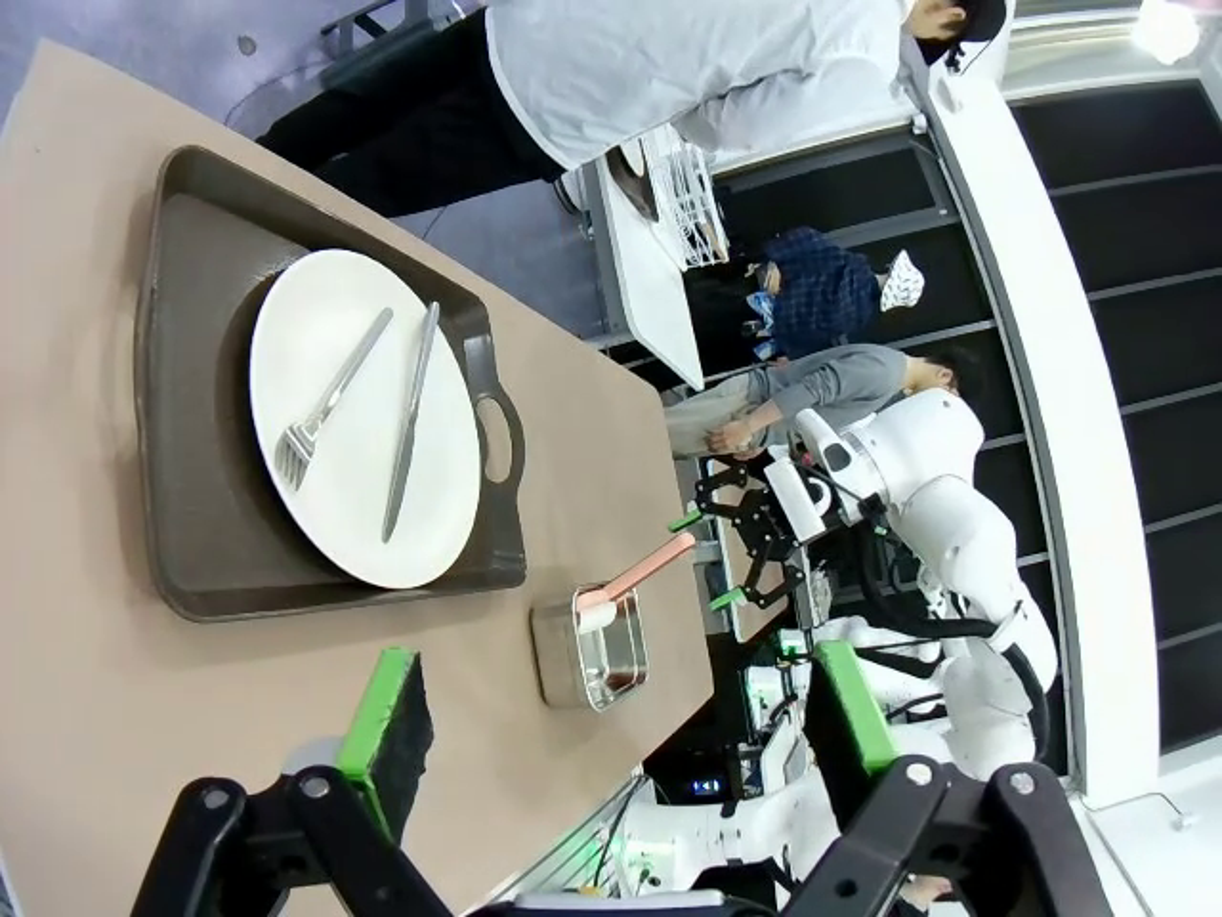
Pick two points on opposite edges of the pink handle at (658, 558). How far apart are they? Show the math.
Physical span ≈ 10.6 cm
Edge pixels: (607, 594), (692, 536)
Apparent span = √((692 − 607)² + (594 − 536)²) = 103 px
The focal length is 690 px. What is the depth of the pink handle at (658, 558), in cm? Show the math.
Distance from the camera = focal length × physical span / apparent span = 690 × 10.6 / 103 = 71.0 cm
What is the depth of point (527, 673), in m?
0.648
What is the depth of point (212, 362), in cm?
37.2
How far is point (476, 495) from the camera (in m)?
0.587
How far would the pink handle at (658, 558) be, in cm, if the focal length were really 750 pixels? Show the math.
Distance from the camera = focal length × physical span / apparent span = 750 × 10.6 / 103 = 77.2 cm
